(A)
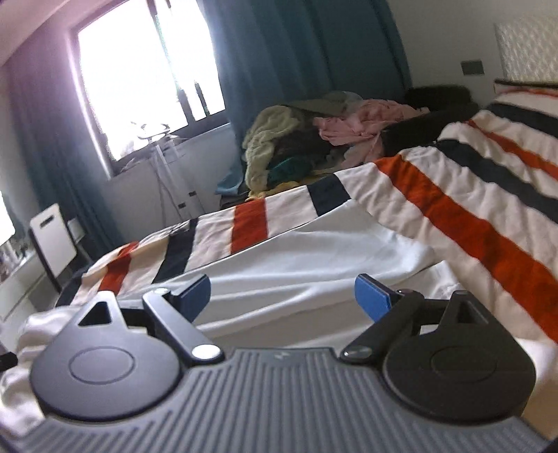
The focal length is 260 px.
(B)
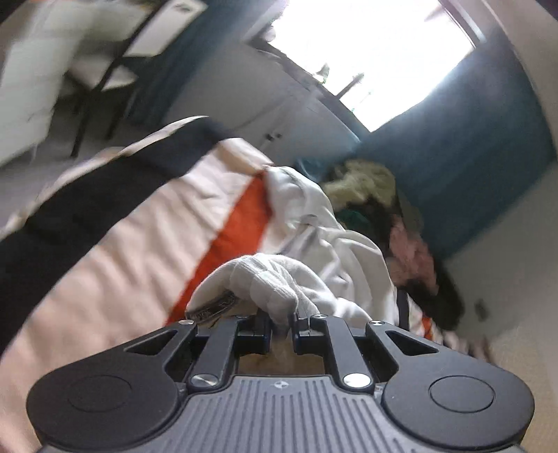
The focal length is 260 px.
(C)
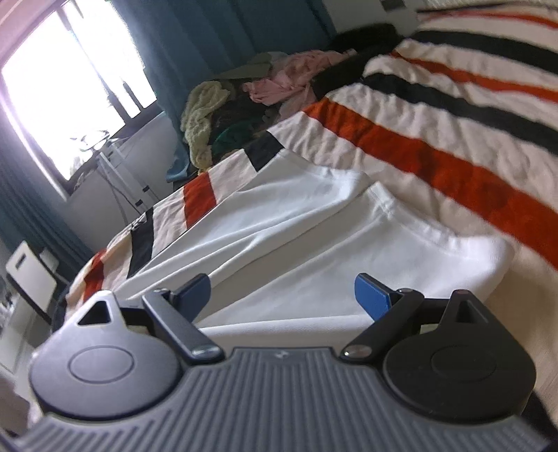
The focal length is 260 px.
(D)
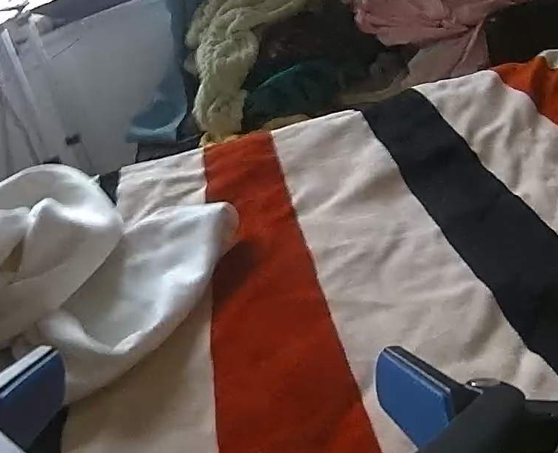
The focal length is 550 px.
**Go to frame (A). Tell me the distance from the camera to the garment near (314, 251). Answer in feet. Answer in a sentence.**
The scene depth at the garment near (314, 251) is 1.6 feet.

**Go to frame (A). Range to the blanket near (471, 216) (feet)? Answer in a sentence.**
The range from the camera to the blanket near (471, 216) is 1.3 feet.

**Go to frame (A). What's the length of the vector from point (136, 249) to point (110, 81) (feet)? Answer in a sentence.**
From point (136, 249) to point (110, 81) it is 5.7 feet.

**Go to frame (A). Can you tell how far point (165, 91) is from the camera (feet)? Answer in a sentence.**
The distance between the lens and point (165, 91) is 5.4 feet.

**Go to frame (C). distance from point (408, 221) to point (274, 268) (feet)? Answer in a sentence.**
The distance of point (408, 221) from point (274, 268) is about 0.6 feet.

